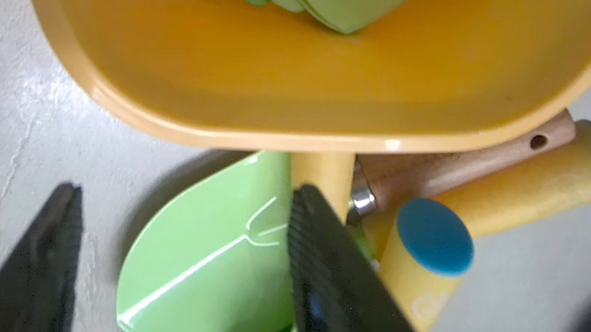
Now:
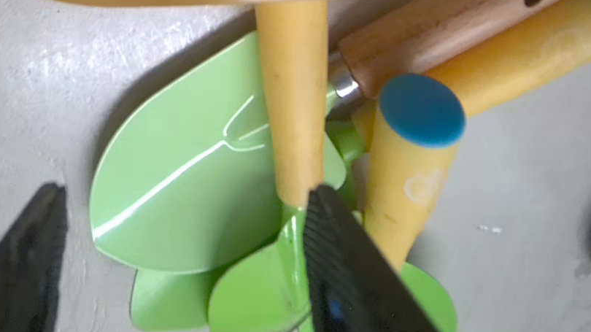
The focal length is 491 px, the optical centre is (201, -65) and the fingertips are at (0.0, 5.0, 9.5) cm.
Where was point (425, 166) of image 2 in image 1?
[434, 289]
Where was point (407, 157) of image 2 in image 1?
[418, 279]
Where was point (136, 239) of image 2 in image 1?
[157, 323]
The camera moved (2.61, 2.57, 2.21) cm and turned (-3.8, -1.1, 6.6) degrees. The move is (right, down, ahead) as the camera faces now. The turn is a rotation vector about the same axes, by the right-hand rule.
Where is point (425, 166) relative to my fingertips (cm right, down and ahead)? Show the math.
In image 1: (434, 289)
Lens distortion: small, but non-square pixels can throw off triangulation
Estimated depth: about 15.1 cm
Right of the camera: about 6.9 cm
Down from the camera: about 6.7 cm
Offset = (right, down, depth) - fingertips = (6.9, 6.7, 15.1) - (0.0, 5.0, 9.5) = (6.9, 1.7, 5.6) cm
Is that point where the fingertips would close? no
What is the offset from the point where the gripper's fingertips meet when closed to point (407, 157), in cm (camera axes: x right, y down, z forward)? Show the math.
In image 1: (418, 279)
Lens distortion: small, but non-square pixels can throw off triangulation
Estimated depth: about 15.2 cm
Right of the camera: about 6.4 cm
Down from the camera: about 6.5 cm
Offset = (right, down, depth) - fingertips = (6.4, 6.5, 15.2) - (0.0, 5.0, 9.5) = (6.4, 1.5, 5.7) cm
Is that point where the fingertips would close? no
